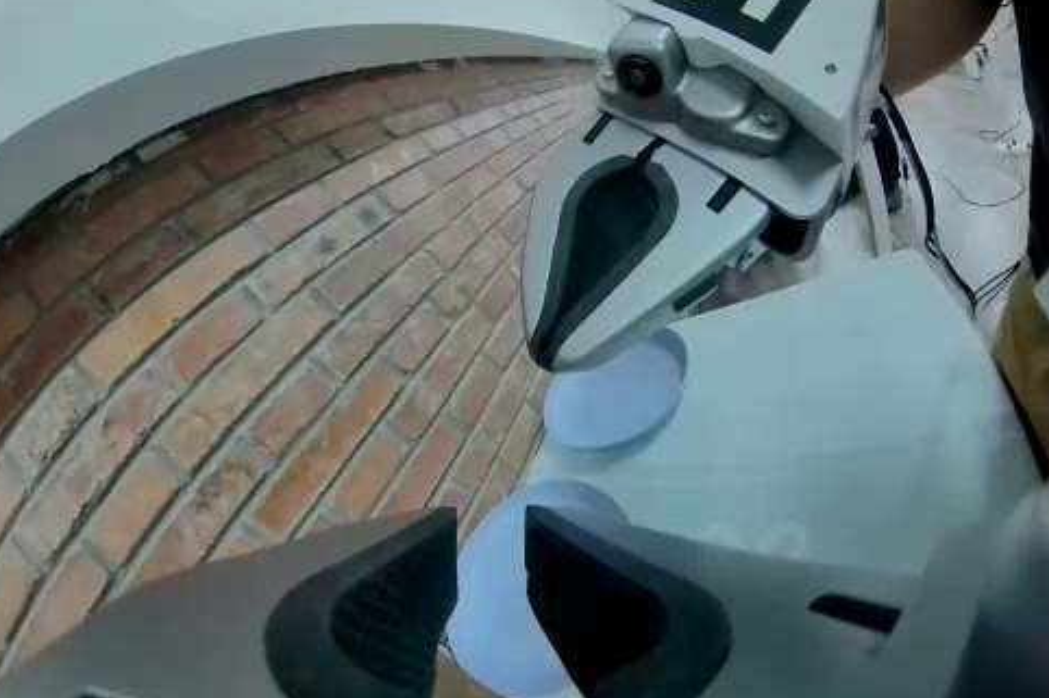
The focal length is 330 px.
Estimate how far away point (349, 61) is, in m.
0.424
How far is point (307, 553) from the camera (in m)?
0.062
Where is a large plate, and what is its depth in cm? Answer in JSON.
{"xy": [497, 644], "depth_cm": 31.6}
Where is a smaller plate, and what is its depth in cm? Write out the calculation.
Pixel: (616, 401)
Opposite edges: (547, 430), (685, 371)
Size in pixels = √((685 − 547)² + (430 − 371)²) = 150 px
True size ≈ 24.0 cm
Distance from the camera = focal length × true size ÷ size in pixels = 330 × 24.0 ÷ 150 = 52.8 cm
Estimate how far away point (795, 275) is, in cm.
130.8
